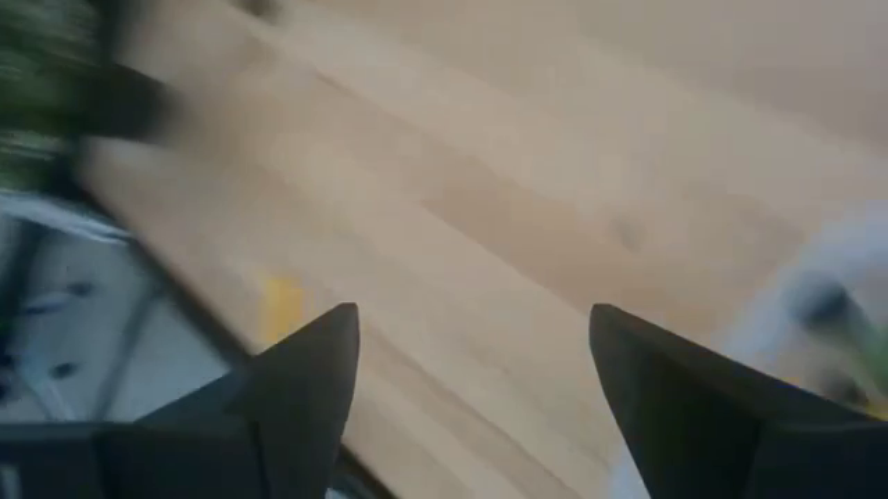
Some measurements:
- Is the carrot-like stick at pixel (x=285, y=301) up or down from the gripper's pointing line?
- Down
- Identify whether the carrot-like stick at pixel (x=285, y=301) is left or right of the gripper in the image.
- Left
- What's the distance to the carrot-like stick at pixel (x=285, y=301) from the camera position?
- 37.1 centimeters
